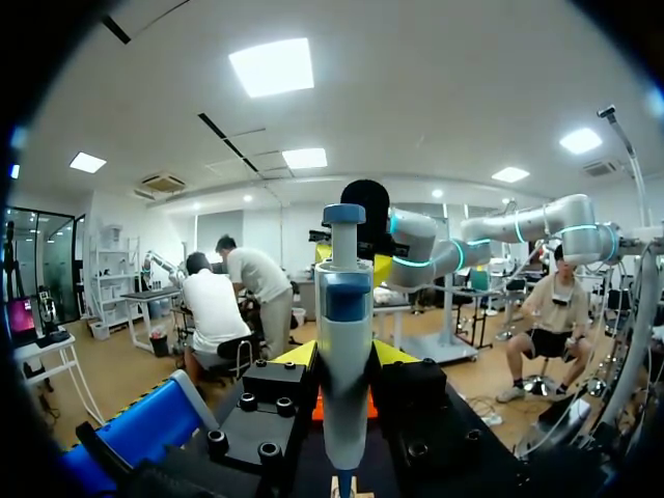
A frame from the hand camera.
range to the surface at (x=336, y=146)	2.72m
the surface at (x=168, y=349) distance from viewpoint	2.01m
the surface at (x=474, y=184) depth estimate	3.81m
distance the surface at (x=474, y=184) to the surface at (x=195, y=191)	5.71m
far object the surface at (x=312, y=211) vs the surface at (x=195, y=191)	the surface at (x=312, y=211)
